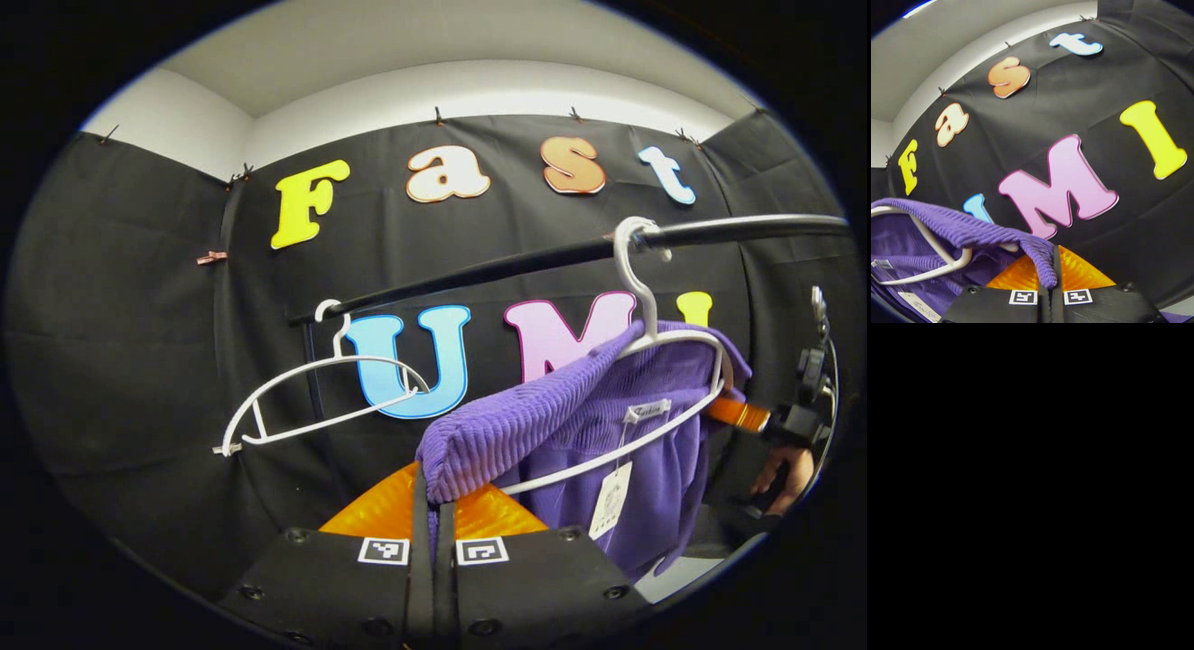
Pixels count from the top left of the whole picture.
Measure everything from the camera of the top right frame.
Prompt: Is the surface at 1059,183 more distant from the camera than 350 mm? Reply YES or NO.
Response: YES

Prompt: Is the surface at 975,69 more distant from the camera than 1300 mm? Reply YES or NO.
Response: NO

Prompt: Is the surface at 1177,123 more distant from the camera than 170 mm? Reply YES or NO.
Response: YES

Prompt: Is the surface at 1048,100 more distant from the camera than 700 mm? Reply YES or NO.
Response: NO

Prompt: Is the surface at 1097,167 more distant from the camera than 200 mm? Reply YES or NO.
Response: YES

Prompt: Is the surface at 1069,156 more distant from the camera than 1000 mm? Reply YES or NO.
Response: NO

